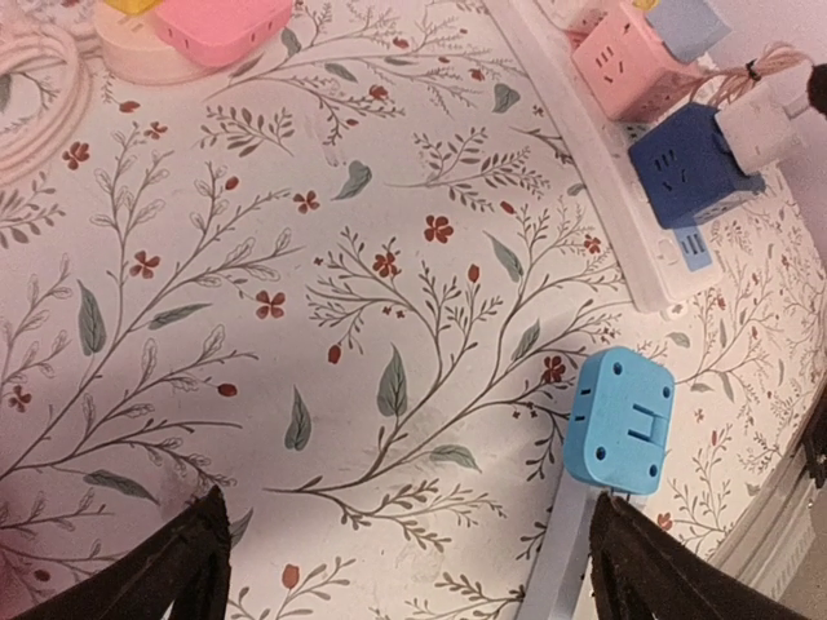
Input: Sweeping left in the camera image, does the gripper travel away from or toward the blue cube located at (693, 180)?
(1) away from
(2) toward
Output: 1
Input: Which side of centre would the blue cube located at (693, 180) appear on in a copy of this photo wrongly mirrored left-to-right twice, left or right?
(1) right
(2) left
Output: 1
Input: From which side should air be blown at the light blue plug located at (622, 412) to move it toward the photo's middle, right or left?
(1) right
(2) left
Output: 1
